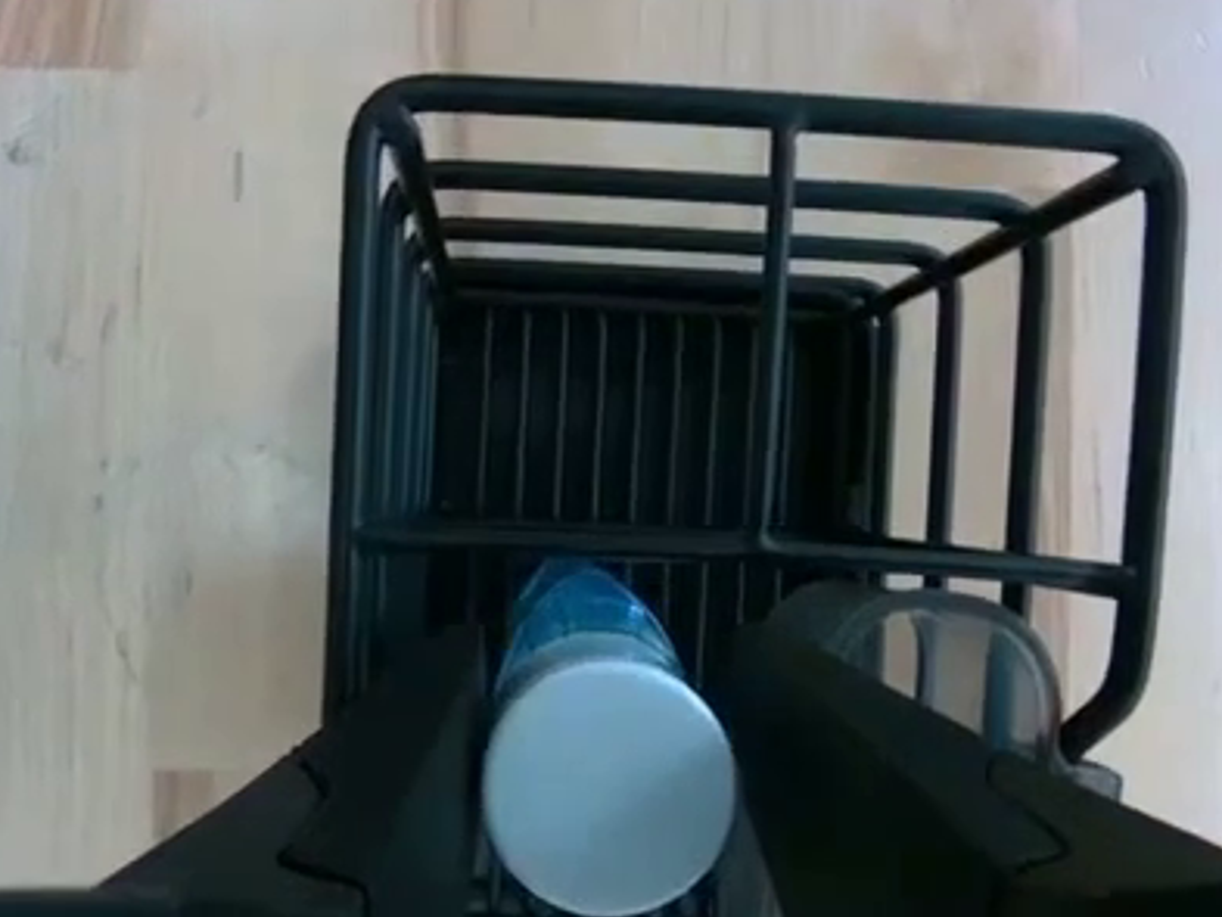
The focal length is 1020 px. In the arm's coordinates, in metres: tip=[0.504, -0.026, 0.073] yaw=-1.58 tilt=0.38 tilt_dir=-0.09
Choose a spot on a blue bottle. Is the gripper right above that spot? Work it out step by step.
Blue bottle: at (607, 769)
Spot straight below the gripper: (629, 675)
Offset right in the picture: about -0.005 m
Offset up in the picture: about -0.005 m
Picture right, in the arm's axes = (cos(yaw), sin(yaw)) = (cos(-1.58), sin(-1.58)) = (-0.009, -1.000)
Picture up, in the arm's axes = (-sin(yaw), cos(yaw)) = (1.000, -0.009)
Move = offset right * picture right + offset up * picture up = -0.005 * (-0.009, -1.000) + (-0.005) * (1.000, -0.009) = (-0.005, 0.005) m
New position = tip + move = (0.504, -0.026) + (-0.005, 0.005) = (0.499, -0.021) m
Distance to move = sqrt((-0.005)^2 + 0.005^2) = 0.007 m
Lined up (within 0.02 m)? 0.007 < 0.02, so yes
